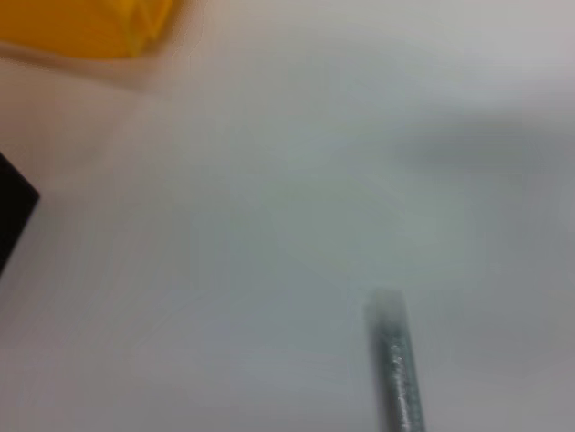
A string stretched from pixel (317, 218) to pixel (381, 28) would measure 121 millimetres.
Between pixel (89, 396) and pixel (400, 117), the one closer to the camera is pixel (89, 396).
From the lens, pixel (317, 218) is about 266 millimetres away.
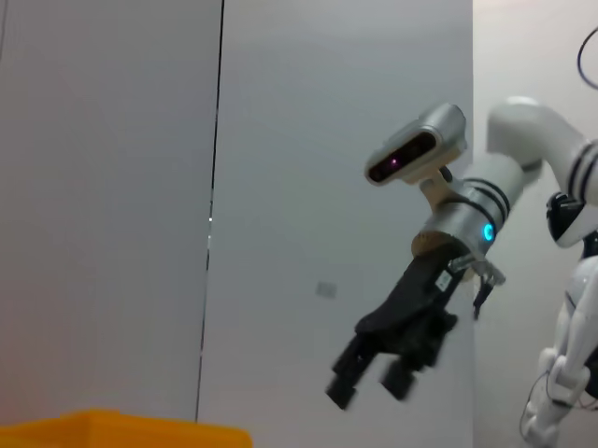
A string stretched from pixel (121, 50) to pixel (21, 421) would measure 443 millimetres.
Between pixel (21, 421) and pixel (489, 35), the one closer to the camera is pixel (21, 421).
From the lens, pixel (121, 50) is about 718 millimetres away.
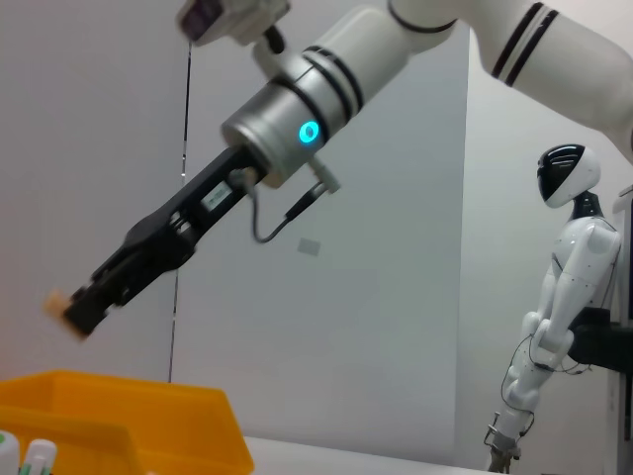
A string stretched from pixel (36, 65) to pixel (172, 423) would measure 379 millimetres.
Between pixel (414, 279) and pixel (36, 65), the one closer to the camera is pixel (36, 65).
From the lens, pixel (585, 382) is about 2350 millimetres away.
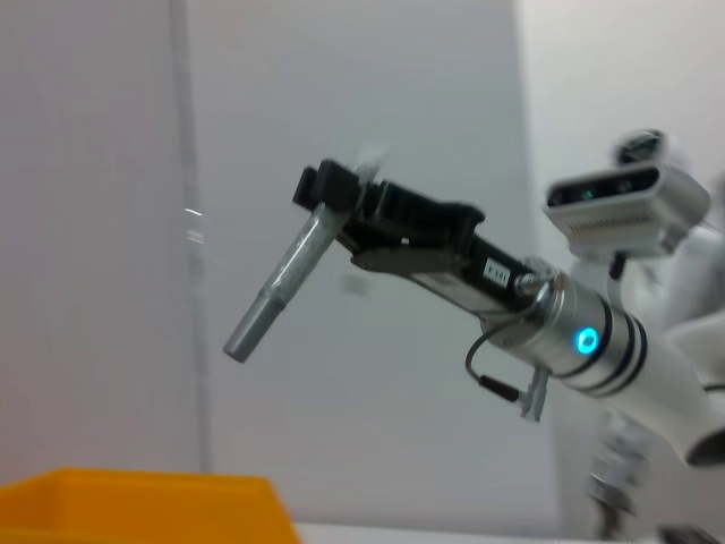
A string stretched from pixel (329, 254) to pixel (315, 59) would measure 223 millimetres.
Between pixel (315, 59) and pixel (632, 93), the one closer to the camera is pixel (315, 59).
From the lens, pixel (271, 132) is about 804 millimetres away.
